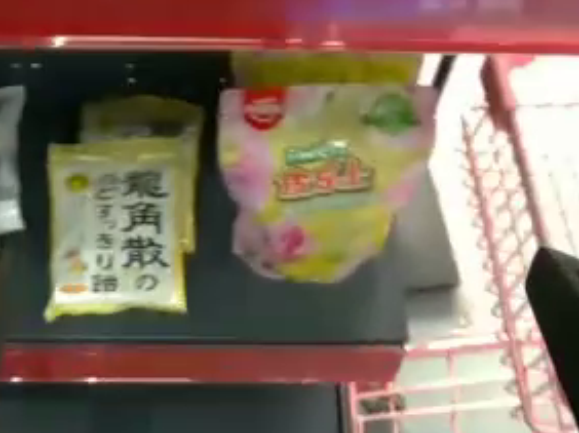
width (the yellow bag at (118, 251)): 119 millimetres.
